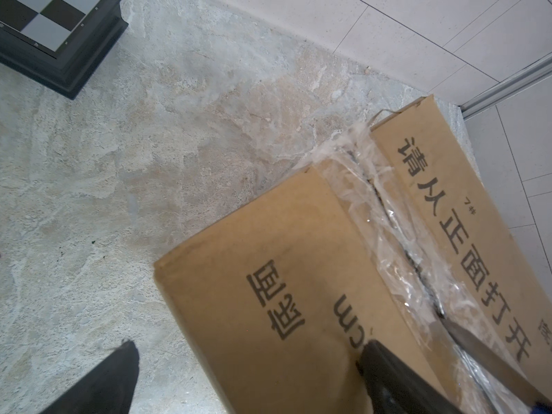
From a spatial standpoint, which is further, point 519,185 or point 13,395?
point 519,185

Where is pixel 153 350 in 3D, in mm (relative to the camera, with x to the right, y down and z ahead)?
(-118, 128, 202)

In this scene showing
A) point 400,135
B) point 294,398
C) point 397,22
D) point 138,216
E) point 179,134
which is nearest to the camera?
point 294,398

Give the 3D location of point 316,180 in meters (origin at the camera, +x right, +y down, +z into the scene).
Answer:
(0.017, -0.010, 0.107)

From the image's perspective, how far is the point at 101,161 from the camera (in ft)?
0.737

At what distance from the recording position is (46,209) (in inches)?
7.48

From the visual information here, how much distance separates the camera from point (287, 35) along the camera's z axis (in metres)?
0.431

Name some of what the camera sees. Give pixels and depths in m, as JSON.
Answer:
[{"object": "checkered board case", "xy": [29, 35], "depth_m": 0.192}]

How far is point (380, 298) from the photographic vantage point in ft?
0.346

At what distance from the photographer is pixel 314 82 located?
1.414ft

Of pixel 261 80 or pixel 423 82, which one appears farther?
pixel 423 82

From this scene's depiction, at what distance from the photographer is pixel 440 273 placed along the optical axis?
129 mm

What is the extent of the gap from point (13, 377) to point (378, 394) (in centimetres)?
25.9

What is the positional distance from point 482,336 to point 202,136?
0.298 meters

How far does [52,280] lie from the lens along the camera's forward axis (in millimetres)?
178

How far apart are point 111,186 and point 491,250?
1.036 ft

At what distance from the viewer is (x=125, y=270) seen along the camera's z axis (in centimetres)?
20.8

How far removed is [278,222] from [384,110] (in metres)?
0.511
